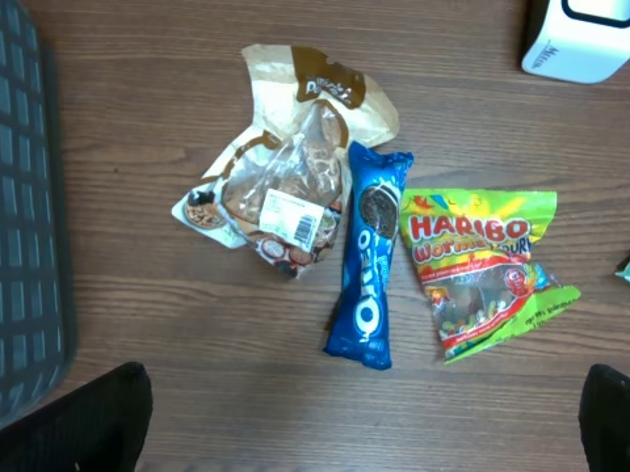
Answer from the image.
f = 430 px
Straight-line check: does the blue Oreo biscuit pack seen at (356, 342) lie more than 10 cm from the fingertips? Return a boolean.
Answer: True
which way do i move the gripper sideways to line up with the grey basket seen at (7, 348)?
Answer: Left.
